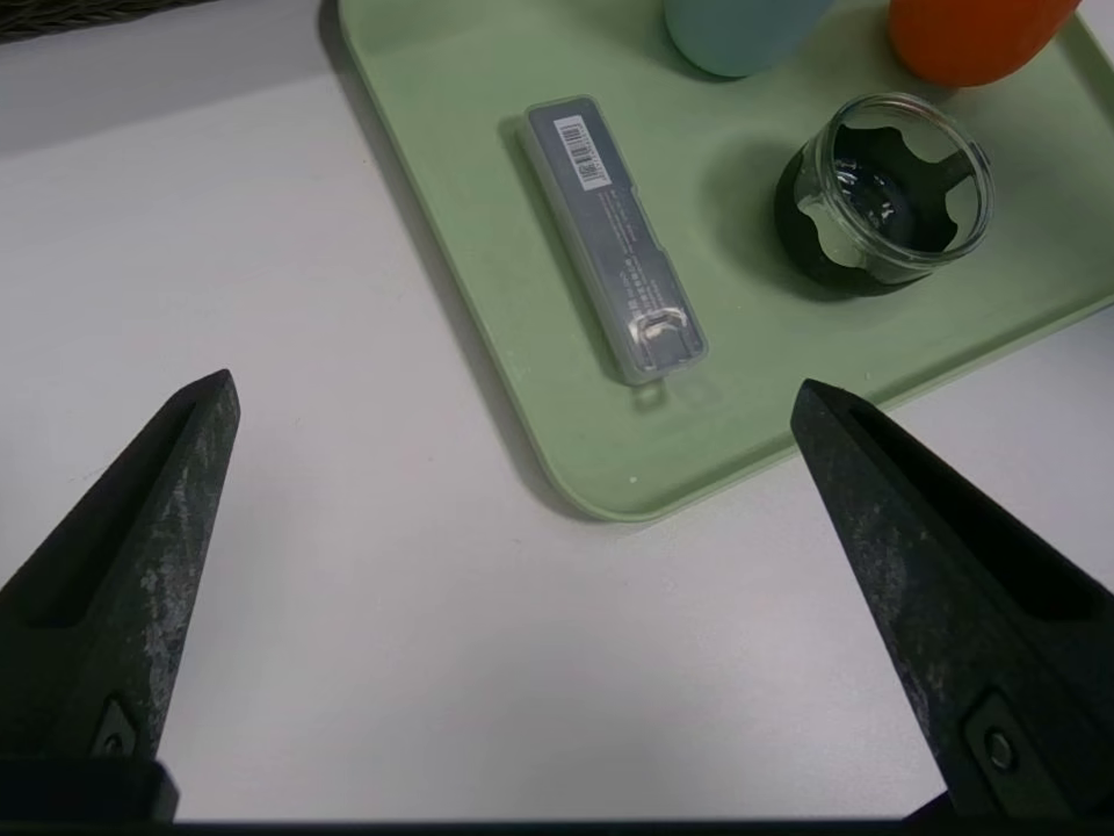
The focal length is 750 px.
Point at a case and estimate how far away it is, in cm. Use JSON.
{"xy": [614, 237], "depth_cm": 30.3}
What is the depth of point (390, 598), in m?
0.269
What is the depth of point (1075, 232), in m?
0.368
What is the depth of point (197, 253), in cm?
28.9
